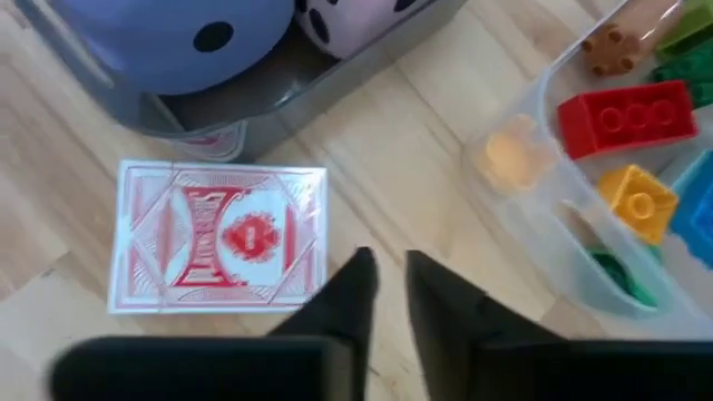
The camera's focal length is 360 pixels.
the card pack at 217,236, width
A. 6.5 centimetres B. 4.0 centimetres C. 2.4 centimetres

A.

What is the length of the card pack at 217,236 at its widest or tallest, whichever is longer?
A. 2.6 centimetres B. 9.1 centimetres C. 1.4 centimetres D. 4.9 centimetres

B.

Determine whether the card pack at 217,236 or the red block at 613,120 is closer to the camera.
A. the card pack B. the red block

A.

